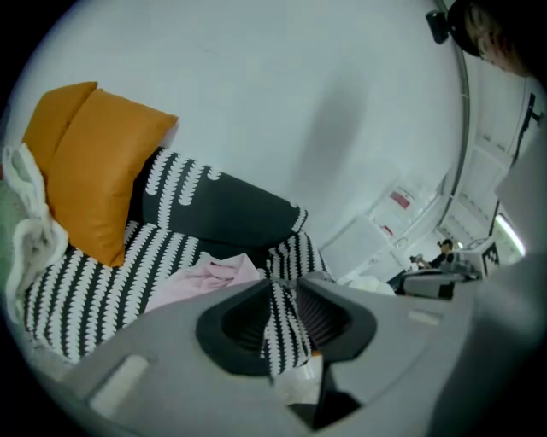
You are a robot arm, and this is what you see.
Question: Give the depth of the cloth @ (x=210, y=277) relative to the camera.
[a] 665 millimeters
[b] 362 millimeters
Answer: b

Question: Give the depth of the spot at pixel (x=169, y=245) relative to the camera.
[a] 420 millimeters
[b] 280 millimeters
[c] 186 millimeters
Answer: a

Question: Give the depth of the spot at pixel (x=197, y=235) relative to the camera.
[a] 523 millimeters
[b] 749 millimeters
[c] 1074 millimeters
Answer: a

Question: Give the depth of the spot at pixel (x=323, y=195) relative to the camera.
[a] 332 millimeters
[b] 699 millimeters
Answer: b

Question: Give the depth of the spot at pixel (x=308, y=175) relative to the camera.
[a] 595 millimeters
[b] 1225 millimeters
[c] 2521 millimeters
[d] 5186 millimeters
Answer: a

Question: Give the depth of the spot at pixel (x=277, y=270) relative to the camera.
[a] 298 millimeters
[b] 652 millimeters
[c] 136 millimeters
Answer: b

Question: Tell me the distance from the viewpoint to the spot at pixel (x=197, y=107).
[a] 1107 millimeters
[b] 165 millimeters
[c] 311 millimeters
[d] 587 millimeters
Answer: c

Question: Tell me the distance from the camera to the spot at pixel (x=231, y=201).
[a] 132 millimeters
[b] 67 millimeters
[c] 512 millimeters
[d] 260 millimeters
Answer: c

